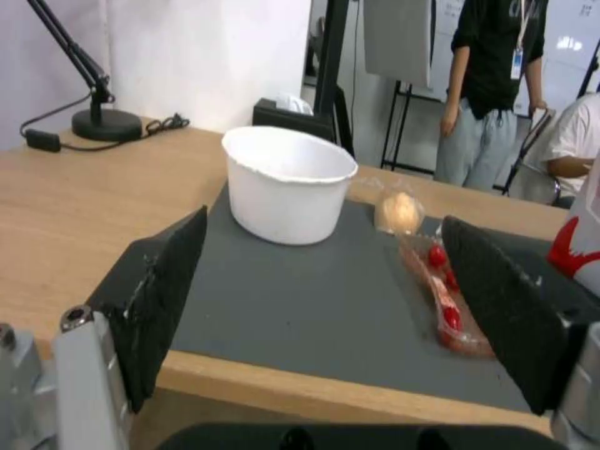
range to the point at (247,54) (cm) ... 81.9
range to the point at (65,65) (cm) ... 81.3
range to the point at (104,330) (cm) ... 7.2
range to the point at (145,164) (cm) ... 62.5
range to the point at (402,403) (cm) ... 30.3
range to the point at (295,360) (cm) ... 31.8
